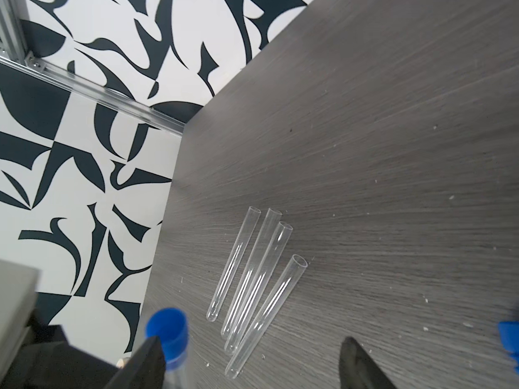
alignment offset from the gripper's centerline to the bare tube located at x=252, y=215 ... 1.2 cm to the left and 9.7 cm down
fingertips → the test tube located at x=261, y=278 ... 20.8 cm
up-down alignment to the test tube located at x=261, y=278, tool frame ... 12.5 cm down
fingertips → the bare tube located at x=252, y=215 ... 25.8 cm
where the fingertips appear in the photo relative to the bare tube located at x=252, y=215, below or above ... below
